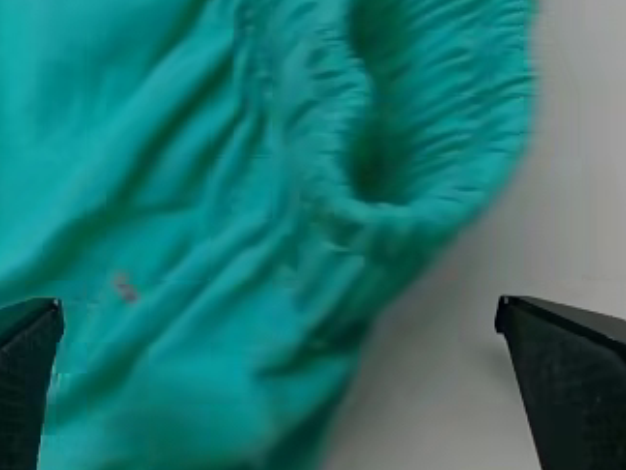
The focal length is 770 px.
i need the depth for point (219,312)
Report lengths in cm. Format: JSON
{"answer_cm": 11.5}
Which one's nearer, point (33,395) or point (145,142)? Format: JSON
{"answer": "point (33,395)"}
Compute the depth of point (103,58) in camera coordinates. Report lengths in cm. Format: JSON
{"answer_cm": 13.2}
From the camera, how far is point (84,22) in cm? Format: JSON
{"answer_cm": 13.0}
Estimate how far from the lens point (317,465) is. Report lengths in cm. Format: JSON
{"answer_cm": 12.2}
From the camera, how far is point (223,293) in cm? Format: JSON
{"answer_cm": 11.5}
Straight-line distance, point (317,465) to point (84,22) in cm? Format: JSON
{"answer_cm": 8.5}
